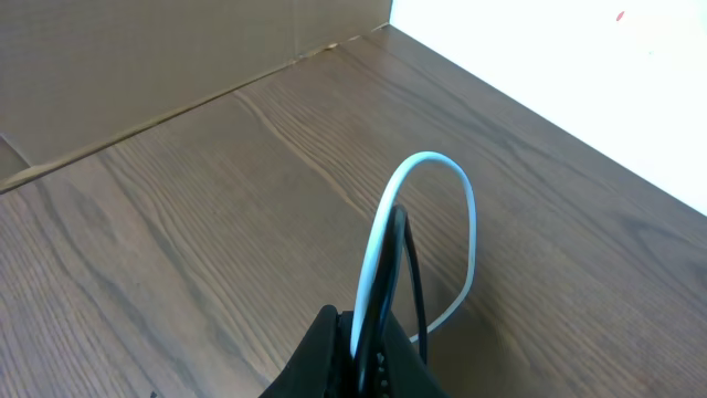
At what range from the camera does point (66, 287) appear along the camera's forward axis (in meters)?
0.345

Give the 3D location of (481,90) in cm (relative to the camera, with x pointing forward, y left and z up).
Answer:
(59.6, -20.8, 18.3)

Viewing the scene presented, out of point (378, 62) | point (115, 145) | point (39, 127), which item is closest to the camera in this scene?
point (39, 127)

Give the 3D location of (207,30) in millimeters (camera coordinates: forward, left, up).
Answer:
(457, 191, 217)

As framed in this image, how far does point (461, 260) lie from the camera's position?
1.324 ft

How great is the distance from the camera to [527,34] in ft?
1.722

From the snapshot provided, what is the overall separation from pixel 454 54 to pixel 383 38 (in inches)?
5.29

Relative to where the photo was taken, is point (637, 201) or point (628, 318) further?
point (637, 201)

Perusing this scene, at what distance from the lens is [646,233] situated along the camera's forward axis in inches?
17.78

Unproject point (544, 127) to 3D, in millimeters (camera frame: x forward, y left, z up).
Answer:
(555, -292, 112)

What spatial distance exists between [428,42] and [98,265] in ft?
1.987

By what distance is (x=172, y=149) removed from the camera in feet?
1.506

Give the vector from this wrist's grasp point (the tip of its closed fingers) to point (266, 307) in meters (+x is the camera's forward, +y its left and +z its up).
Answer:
(0.256, 0.087, -0.072)

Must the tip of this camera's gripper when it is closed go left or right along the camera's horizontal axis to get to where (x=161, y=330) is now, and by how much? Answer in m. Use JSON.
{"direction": "left", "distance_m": 0.179}

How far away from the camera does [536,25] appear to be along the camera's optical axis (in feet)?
1.673

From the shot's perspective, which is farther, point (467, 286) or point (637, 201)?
point (637, 201)

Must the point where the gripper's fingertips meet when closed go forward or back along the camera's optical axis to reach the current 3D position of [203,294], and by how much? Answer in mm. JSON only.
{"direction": "forward", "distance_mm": 258}

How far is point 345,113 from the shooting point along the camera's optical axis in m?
0.531

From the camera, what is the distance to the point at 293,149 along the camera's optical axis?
0.478m

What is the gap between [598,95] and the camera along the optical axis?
1.633 ft

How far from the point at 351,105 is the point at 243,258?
28.4cm

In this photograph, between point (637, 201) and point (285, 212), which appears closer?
point (285, 212)

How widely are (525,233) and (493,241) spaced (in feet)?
0.149

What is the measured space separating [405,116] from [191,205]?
32.1cm

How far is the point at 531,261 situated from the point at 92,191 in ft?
1.685

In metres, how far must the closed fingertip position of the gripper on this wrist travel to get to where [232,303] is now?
0.290

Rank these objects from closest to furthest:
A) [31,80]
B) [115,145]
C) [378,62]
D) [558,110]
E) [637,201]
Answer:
[31,80] < [115,145] < [637,201] < [558,110] < [378,62]
